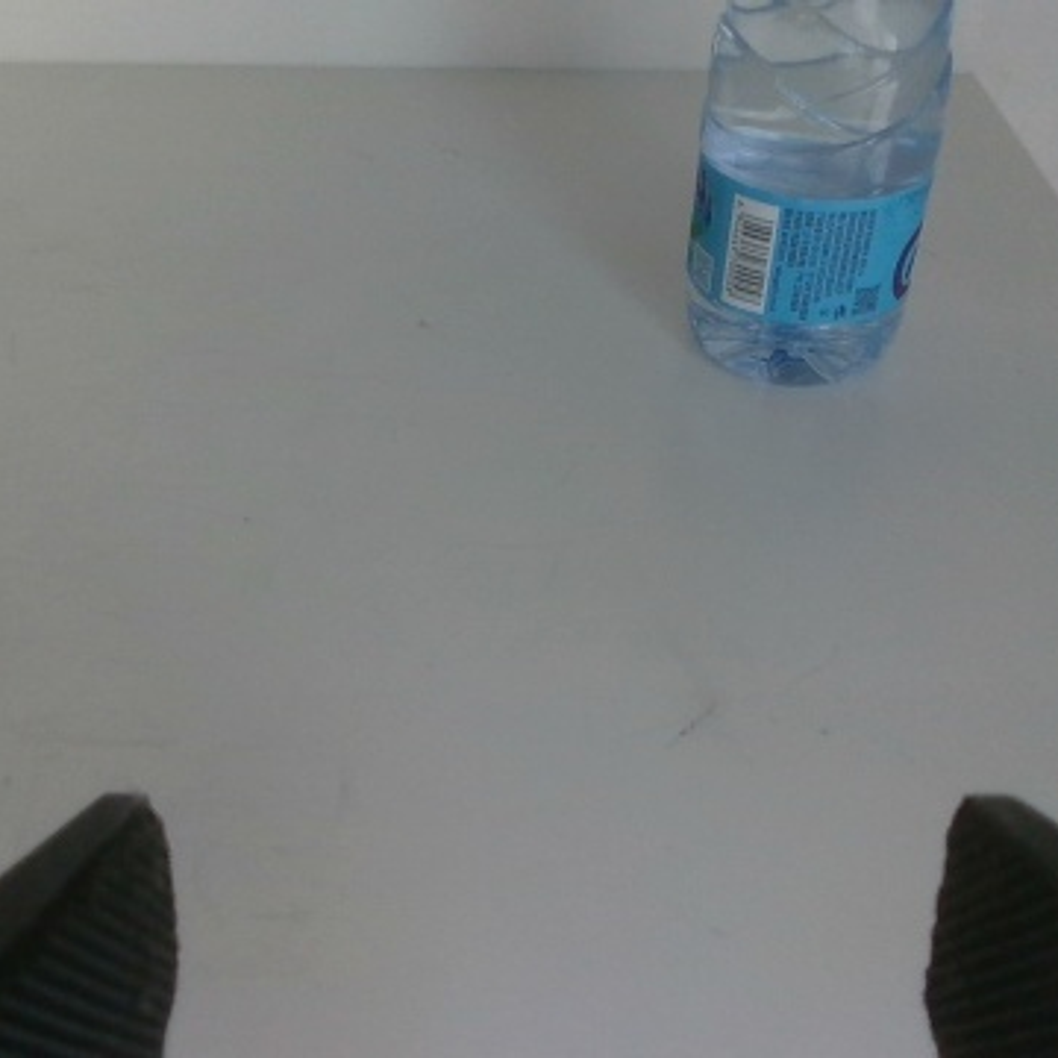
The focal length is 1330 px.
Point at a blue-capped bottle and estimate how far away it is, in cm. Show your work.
Pixel: (833, 69)
Endpoints: (702, 169), (926, 201)
Apparent size = √((926 − 702)² + (201 − 169)²) = 226 px
Actual size ≈ 6.1 cm
Distance = focal length × actual size / apparent size = 1330 × 6.1 / 226 = 35.9 cm
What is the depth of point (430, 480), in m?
0.362
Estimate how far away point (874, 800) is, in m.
0.278
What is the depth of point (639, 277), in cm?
45.0
